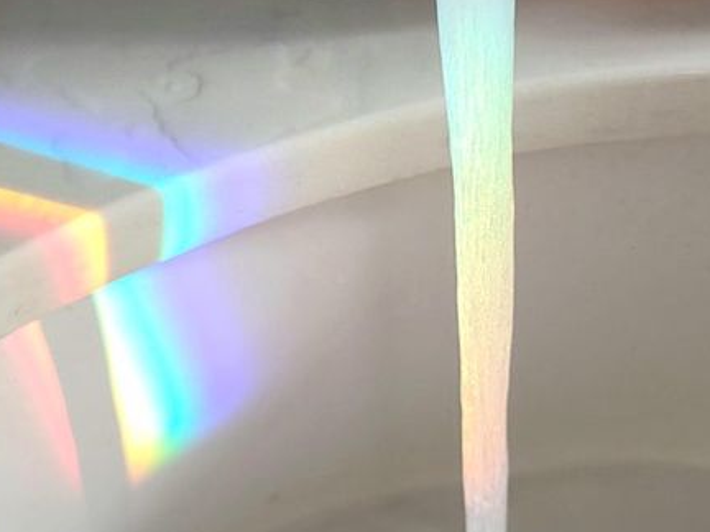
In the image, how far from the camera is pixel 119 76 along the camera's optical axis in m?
0.41

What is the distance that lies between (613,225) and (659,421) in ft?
0.33

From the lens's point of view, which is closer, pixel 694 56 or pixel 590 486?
pixel 694 56

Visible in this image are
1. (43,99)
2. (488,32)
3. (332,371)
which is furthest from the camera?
(332,371)

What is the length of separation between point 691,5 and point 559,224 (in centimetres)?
8

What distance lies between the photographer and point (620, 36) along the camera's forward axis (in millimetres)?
416

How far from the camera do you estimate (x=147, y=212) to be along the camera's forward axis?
0.37 metres

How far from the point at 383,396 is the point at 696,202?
129 mm

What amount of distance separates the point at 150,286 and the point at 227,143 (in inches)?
2.4

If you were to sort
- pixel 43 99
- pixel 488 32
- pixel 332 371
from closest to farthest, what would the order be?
1. pixel 488 32
2. pixel 43 99
3. pixel 332 371

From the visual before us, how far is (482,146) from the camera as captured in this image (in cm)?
36

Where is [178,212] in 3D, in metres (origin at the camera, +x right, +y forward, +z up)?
(-0.05, 0.38, 0.01)

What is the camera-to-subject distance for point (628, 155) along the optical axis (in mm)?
442

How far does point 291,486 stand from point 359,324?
0.08m

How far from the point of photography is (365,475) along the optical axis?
524 mm

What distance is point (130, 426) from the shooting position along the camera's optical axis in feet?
1.49

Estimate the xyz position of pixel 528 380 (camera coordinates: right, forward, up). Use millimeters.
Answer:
(63, 509, -42)

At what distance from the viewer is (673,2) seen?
430 mm

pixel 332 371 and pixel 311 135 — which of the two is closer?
pixel 311 135

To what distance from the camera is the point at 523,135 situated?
414mm

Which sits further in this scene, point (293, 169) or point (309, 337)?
point (309, 337)

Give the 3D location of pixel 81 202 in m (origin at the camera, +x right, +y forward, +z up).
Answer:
(-0.07, 0.37, 0.02)

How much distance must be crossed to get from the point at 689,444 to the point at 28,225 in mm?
284
